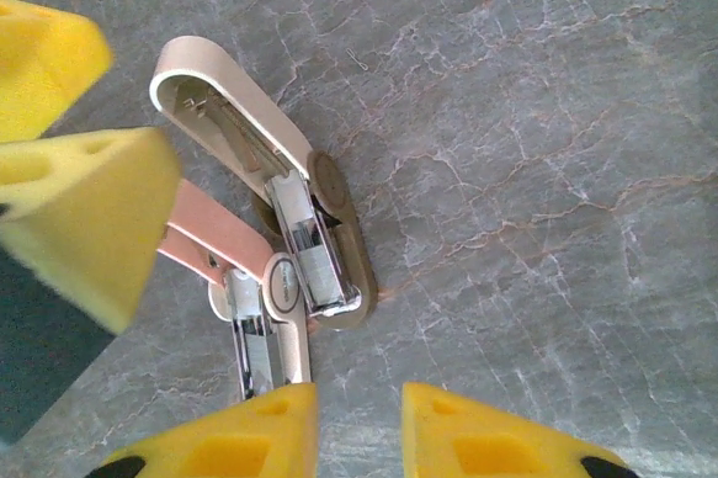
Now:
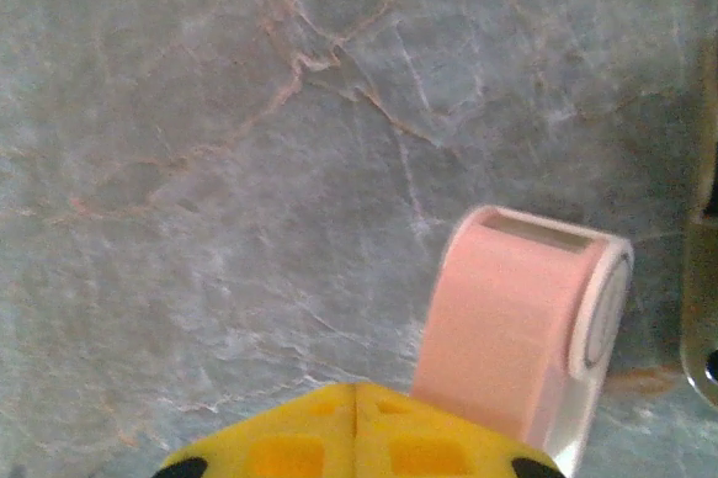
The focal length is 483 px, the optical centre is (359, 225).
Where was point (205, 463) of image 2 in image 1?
on the gripper
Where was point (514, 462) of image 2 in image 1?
on the gripper
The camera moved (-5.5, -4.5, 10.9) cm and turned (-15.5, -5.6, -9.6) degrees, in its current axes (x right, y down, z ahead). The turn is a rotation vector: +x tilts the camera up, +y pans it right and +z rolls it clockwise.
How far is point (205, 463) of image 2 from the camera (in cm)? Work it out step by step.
Match in image 1: it moves with the camera, so can't triangulate
Depth by eye ≈ 6.3 cm
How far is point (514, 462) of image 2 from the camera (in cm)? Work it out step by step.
Match in image 1: it moves with the camera, so can't triangulate
Depth by eye ≈ 6.3 cm
